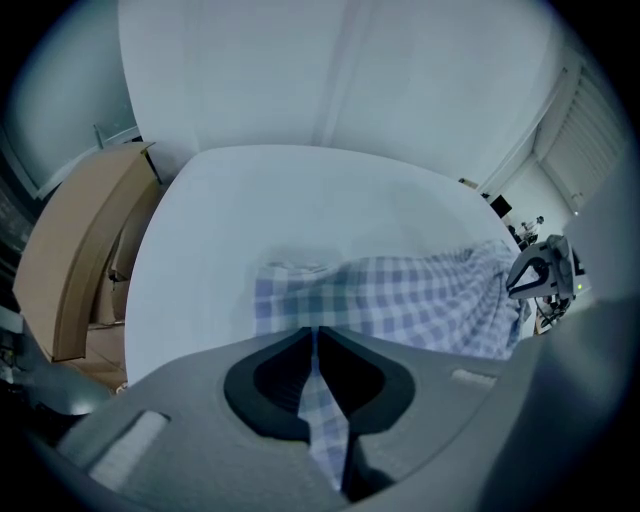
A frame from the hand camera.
Please tell me the depth of point 226,164 as seen from the camera.
Options: 3 centimetres | 19 centimetres | 10 centimetres | 5 centimetres
Answer: 19 centimetres
Estimate depth: point 309,175.
Options: 168 centimetres | 84 centimetres | 21 centimetres | 42 centimetres
Answer: 21 centimetres
How far is point 210,337 from where the picture was taken?
Options: 4 centimetres | 9 centimetres
Answer: 9 centimetres
